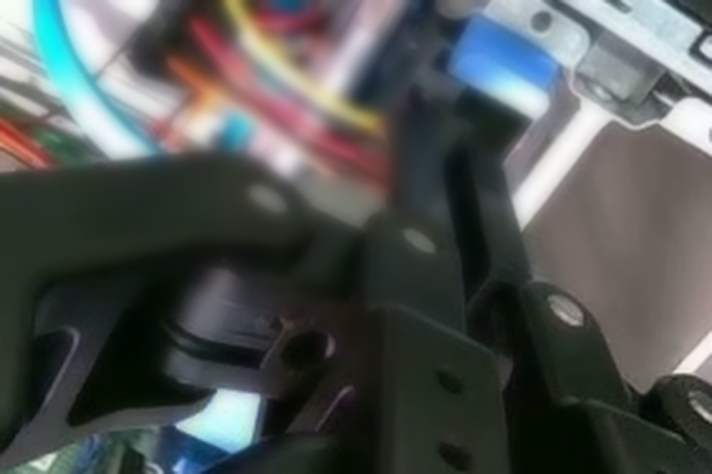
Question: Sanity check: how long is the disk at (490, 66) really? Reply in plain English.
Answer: 1.7 cm, roughly.

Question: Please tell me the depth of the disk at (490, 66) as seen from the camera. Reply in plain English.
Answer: Around 15.4 cm.

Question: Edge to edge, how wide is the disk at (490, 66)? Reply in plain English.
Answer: My estimate is 1.1 cm.

